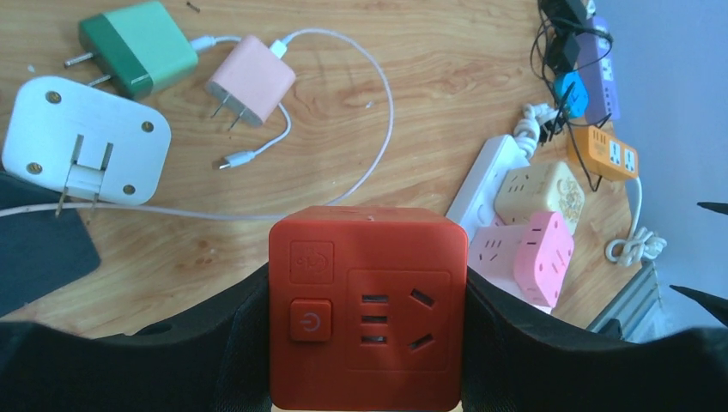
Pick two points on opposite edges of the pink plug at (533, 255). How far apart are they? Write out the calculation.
True span: about 8.0 cm
Endpoints: (474, 236), (568, 266)
Span in the image = sqrt((568 - 474)^2 + (266 - 236)^2) = 99 px
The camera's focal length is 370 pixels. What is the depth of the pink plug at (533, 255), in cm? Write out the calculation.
Depth = focal length * true span / span in the image = 370 * 8.0 / 99 = 29.9 cm
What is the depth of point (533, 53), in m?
0.50
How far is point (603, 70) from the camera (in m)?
0.55
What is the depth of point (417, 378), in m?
0.11
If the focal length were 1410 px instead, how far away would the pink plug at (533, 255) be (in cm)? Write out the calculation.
Depth = focal length * true span / span in the image = 1410 * 8.0 / 99 = 113.9 cm
